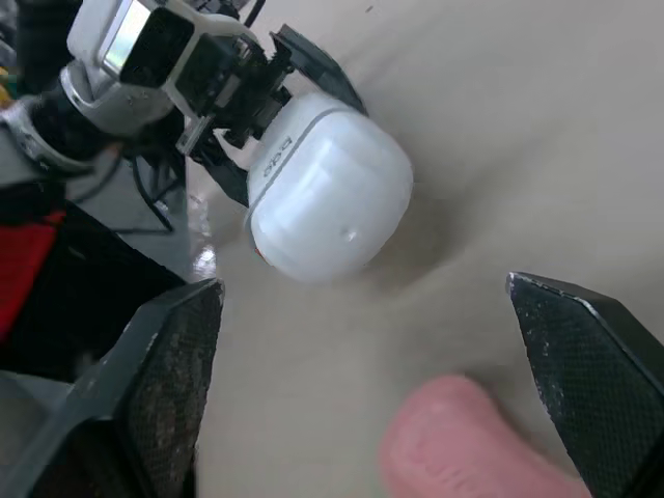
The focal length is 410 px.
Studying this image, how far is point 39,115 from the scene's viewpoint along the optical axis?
28.7 centimetres

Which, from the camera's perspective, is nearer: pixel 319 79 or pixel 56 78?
pixel 319 79

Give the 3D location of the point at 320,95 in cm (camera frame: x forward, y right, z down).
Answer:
(18.4, -0.6, -7.1)

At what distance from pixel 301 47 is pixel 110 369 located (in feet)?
0.628

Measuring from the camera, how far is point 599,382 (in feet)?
0.218

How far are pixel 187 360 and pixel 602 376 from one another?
7.1cm

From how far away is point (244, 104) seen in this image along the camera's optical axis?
9.09 inches

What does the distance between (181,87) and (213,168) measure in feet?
0.147

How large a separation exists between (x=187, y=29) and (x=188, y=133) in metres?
0.056

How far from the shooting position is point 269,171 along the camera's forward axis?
6.69 inches

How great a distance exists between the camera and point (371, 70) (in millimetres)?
311

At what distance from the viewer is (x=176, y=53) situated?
0.641ft

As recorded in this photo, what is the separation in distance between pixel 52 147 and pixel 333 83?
22.5 centimetres

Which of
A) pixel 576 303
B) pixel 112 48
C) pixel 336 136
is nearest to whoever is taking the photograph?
pixel 576 303

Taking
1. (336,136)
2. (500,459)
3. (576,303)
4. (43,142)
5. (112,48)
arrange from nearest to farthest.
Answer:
1. (576,303)
2. (500,459)
3. (336,136)
4. (112,48)
5. (43,142)

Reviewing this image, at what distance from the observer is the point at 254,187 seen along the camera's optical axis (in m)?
0.175

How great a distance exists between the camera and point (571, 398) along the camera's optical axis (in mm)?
75

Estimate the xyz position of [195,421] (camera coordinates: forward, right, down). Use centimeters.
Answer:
(7.8, -2.6, 3.3)

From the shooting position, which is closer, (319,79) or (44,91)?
(319,79)

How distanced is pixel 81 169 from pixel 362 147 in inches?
10.87

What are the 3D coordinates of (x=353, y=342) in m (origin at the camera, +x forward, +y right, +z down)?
(0.197, 0.010, 0.044)

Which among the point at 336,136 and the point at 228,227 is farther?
the point at 228,227

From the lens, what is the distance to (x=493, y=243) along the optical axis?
18.0 cm
